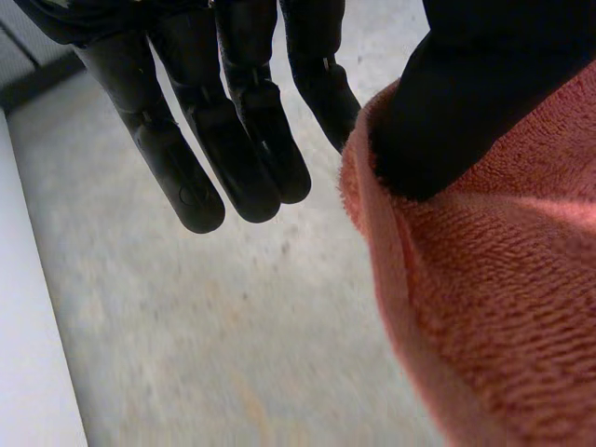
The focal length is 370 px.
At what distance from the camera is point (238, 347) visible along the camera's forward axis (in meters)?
0.548

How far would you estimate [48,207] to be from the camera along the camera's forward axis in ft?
2.748

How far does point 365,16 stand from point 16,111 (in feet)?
3.609

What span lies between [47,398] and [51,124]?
0.836m

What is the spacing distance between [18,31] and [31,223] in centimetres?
63.1

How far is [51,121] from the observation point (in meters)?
1.051

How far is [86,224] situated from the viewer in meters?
0.775

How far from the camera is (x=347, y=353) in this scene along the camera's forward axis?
1.662 ft

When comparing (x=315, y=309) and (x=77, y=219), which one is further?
(x=77, y=219)

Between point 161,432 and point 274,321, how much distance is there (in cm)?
21.6

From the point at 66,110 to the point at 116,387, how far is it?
88.2 centimetres

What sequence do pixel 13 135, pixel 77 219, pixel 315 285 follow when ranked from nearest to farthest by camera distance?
1. pixel 315 285
2. pixel 77 219
3. pixel 13 135

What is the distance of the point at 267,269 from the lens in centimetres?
61.1

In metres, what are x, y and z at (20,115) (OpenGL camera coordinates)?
(-0.860, 0.342, -1.117)

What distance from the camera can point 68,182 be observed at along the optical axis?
87.1cm

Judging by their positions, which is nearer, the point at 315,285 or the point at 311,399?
the point at 311,399

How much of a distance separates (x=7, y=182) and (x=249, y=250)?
2.137 ft

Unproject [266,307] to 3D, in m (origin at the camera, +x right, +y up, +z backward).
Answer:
(-0.050, -0.127, -0.573)

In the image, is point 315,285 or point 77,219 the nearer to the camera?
point 315,285

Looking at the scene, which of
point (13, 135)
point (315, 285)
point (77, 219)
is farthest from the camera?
point (13, 135)

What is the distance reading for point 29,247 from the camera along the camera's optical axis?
74.2cm

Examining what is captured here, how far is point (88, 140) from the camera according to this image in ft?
3.123

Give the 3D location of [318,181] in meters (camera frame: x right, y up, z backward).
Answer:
(0.036, 0.086, -0.693)
